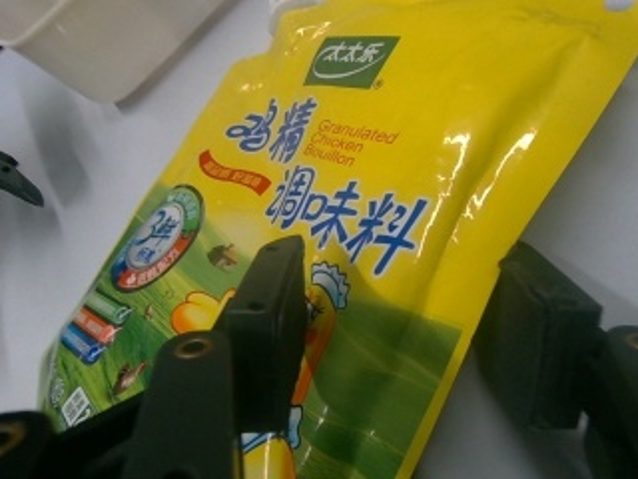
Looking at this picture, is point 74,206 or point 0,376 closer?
point 0,376

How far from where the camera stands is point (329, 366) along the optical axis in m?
0.088

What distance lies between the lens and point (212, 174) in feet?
0.521

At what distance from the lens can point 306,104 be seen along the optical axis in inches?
5.37

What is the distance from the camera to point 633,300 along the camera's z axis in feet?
0.295

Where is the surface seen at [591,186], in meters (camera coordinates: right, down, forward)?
(0.069, -0.014, 0.105)

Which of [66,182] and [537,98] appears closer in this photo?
[537,98]

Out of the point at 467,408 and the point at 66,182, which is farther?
the point at 66,182

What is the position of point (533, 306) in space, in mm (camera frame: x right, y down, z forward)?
(35, 11, 67)

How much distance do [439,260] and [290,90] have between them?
3.65 inches

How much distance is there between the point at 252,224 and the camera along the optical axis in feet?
0.415

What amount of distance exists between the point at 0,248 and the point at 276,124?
0.608 ft

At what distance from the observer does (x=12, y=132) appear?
11.97 inches

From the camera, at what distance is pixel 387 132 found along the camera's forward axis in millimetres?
101

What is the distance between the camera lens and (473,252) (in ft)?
0.271

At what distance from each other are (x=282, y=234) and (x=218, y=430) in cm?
6.5

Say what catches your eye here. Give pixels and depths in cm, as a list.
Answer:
- pouch [351,200]: 10.0 cm

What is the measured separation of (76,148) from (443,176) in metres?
0.231
